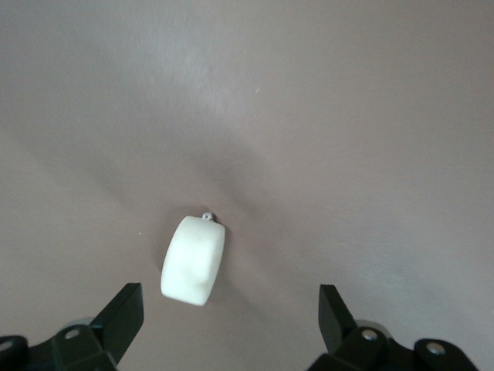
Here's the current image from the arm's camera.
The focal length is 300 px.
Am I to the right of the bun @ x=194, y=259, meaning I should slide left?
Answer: yes
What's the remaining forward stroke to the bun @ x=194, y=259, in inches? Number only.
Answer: 1.5
